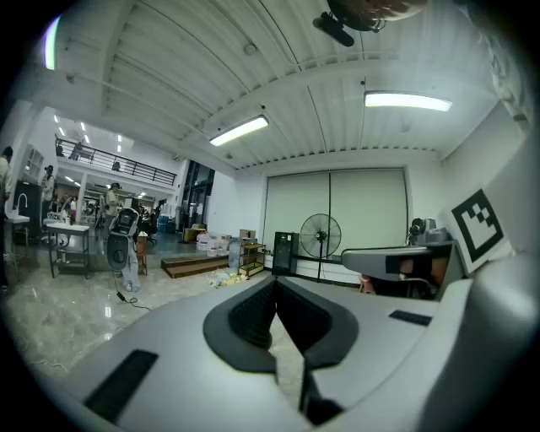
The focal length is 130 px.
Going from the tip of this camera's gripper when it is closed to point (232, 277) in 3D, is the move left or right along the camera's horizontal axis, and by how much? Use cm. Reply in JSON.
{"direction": "left", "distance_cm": 28.9}

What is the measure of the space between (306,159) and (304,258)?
2350 mm

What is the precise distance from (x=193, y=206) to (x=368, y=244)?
6.421 m

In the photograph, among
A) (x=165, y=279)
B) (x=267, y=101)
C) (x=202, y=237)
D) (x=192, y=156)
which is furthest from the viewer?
(x=202, y=237)

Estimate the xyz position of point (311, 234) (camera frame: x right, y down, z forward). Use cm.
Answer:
(73.9, 34.3, 224.4)

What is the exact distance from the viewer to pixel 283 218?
3.285 m

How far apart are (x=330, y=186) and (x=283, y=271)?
216.0cm

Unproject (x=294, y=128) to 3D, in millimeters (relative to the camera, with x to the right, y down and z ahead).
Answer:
(426, -1566, 2013)

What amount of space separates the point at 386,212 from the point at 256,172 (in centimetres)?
344.6

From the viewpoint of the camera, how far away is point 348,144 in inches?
87.25

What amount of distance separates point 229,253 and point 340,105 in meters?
3.668

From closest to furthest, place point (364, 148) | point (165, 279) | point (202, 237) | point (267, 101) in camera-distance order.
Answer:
point (267, 101) < point (165, 279) < point (364, 148) < point (202, 237)

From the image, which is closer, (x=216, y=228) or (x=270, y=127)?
(x=270, y=127)

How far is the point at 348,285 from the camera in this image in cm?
214.2

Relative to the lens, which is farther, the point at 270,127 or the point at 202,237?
the point at 202,237

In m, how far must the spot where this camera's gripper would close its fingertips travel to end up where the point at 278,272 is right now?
2.656

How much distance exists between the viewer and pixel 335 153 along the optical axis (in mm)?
2548

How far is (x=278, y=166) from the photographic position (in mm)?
3239

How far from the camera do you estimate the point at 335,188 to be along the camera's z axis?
107.14 inches

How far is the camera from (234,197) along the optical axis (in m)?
3.982

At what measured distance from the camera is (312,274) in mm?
2548

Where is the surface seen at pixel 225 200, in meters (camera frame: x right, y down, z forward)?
(-1.557, -0.514, 4.193)

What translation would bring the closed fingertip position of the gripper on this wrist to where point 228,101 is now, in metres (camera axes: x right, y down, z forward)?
(-0.640, -1.731, 1.339)

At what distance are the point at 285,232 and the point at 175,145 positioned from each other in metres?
3.118

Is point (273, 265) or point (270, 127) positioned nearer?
point (270, 127)

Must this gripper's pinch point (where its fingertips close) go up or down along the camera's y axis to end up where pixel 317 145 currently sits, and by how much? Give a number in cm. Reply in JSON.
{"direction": "up", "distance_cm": 154.5}

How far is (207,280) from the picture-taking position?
2.103 meters
